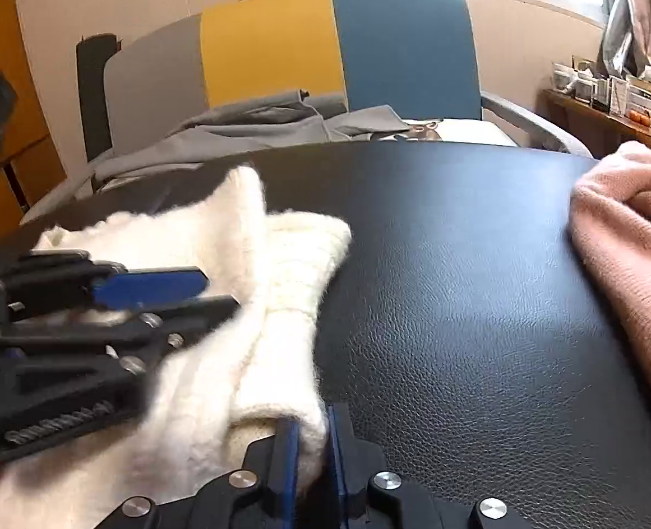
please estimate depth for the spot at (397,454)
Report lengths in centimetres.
Approximately 10.0 cm.
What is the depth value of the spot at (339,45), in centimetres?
77.9 cm or so.
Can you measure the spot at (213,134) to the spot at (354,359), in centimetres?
Straight line: 77.8 cm.
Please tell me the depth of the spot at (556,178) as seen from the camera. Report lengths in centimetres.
26.5 cm, roughly.
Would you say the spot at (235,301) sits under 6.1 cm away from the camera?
no
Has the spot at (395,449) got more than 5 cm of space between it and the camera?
yes
